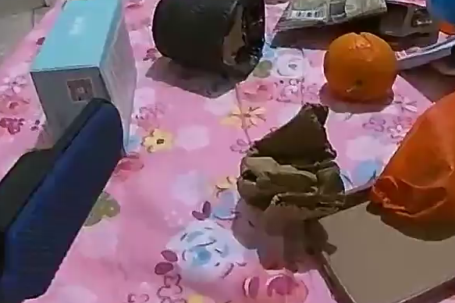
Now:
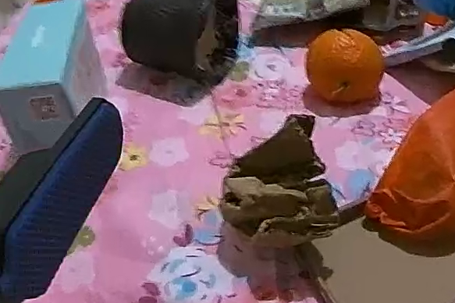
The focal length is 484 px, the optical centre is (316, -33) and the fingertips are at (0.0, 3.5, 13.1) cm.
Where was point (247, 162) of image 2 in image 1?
[264, 145]
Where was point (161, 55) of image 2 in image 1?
[190, 51]
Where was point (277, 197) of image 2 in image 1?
[290, 176]
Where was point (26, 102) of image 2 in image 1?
[64, 84]
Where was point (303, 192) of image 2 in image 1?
[314, 173]
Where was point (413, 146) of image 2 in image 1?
[417, 140]
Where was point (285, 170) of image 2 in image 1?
[299, 155]
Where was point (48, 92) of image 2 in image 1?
[87, 75]
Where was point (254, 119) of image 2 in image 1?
[273, 111]
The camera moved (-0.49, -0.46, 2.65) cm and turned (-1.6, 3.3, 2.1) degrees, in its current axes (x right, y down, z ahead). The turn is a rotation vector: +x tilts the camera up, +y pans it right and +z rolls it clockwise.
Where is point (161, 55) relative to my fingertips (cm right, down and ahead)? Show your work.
Match in image 1: (190, 51)
Lens distortion: too large to triangulate
Depth ≈ 32.3 cm
Right of the camera ≈ -10.9 cm
Down from the camera ≈ 6.2 cm
Offset = (right, down, depth) - fingertips = (-10.9, 6.2, 32.3) - (0.0, 3.5, 13.1) = (-10.9, 2.7, 19.2) cm
Is that point where the fingertips would close? no
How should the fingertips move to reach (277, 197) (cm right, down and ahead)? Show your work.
Match in image 1: (290, 176)
Lens distortion: too large to triangulate
Depth ≈ 19.6 cm
Right of the camera ≈ -1.7 cm
Down from the camera ≈ 10.2 cm
Offset = (right, down, depth) - fingertips = (-1.7, 10.2, 19.6) - (0.0, 3.5, 13.1) = (-1.7, 6.7, 6.5) cm
Is that point where the fingertips would close? no
